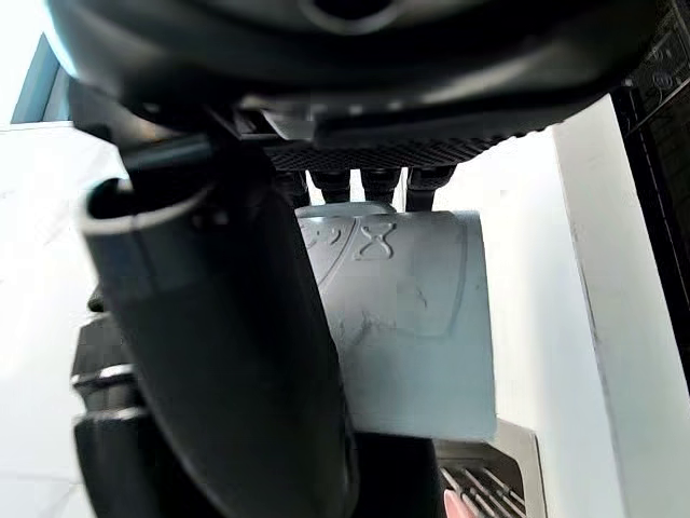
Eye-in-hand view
- Is distance camera to the spot at pixel 231,438 smaller than 3.3 centimeters?
A) Yes B) No
- B
- Is distance camera to the spot at pixel 332,397 smaller than 10 centimeters?
A) Yes B) No
- A
- Is distance camera to the spot at pixel 584,436 smaller than 30 centimeters?
A) No B) Yes
- B
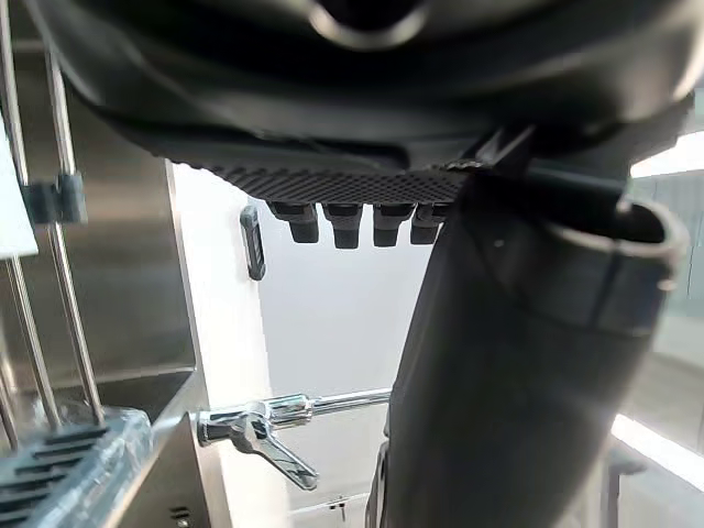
- Is distance camera to the spot at pixel 186,473 smaller than 20 centimeters?
A) No B) Yes
- A
- Is distance camera to the spot at pixel 6,166 smaller than 40 centimeters?
A) Yes B) No
- A
- Is distance camera to the spot at pixel 248,418 smaller than 90 centimeters?
A) No B) Yes
- B
